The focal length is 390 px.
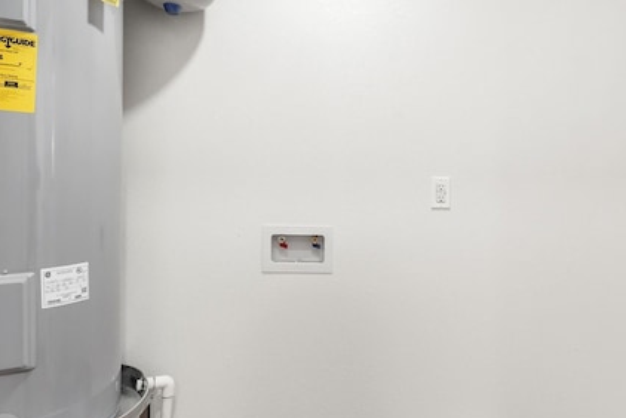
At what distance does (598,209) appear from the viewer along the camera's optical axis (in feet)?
4.04

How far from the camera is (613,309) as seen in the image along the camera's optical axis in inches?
49.0

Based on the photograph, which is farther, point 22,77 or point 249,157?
point 249,157

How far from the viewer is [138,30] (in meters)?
1.23

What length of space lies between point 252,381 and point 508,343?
0.84m

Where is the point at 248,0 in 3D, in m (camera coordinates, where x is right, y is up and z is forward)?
(-0.20, 0.67, 1.22)

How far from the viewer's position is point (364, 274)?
127 cm

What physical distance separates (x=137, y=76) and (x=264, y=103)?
402 mm

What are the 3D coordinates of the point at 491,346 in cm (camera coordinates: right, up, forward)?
(59, -45, 127)

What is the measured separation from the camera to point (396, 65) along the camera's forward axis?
1222mm

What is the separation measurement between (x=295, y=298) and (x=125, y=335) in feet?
1.78

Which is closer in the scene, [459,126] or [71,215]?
[71,215]

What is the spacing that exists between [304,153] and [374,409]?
857mm

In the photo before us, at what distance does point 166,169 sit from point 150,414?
736mm

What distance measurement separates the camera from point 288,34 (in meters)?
1.23

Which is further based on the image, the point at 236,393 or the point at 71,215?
the point at 236,393

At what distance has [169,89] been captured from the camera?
1.24 m

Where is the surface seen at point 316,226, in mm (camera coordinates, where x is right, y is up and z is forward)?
(17, -51, 1259)

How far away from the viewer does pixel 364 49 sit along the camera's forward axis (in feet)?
4.01

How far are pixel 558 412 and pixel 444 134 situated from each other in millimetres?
990

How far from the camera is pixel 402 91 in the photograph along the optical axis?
4.02 feet
